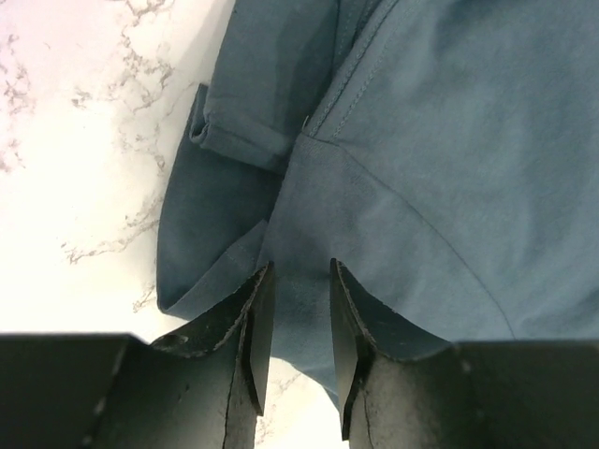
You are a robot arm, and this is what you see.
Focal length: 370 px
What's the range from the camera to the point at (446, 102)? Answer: Around 15 centimeters.
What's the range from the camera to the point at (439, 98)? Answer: Around 15 centimeters.
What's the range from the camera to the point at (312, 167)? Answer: Around 14 centimeters.
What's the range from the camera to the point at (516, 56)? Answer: Around 16 centimeters.
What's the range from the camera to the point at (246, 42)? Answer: Around 14 centimeters.
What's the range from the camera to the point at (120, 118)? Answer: Around 14 centimeters.
